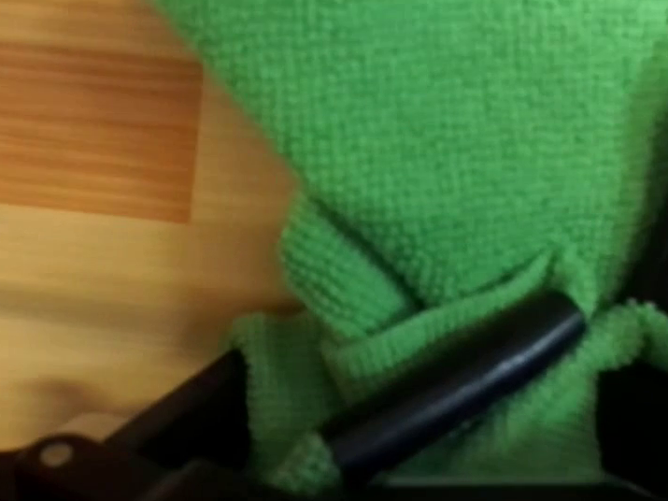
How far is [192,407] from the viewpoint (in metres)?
0.109

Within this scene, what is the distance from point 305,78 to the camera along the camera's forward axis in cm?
11.0

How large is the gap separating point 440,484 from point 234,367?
0.046 meters

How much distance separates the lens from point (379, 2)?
4.35 inches

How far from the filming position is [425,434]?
99 mm

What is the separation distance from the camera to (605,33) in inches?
4.71

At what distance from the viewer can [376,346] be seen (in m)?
0.114

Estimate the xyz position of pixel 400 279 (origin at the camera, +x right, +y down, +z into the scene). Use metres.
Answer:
(0.011, 0.005, 0.121)

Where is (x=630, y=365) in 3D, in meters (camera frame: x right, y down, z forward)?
(0.051, 0.020, 0.122)

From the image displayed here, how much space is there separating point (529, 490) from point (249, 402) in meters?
0.045

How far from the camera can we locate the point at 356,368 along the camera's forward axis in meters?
0.115

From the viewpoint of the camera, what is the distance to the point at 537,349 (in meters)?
0.110

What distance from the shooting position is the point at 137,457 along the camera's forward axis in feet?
0.311

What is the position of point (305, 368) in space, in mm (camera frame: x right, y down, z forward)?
(-5, 21, 123)
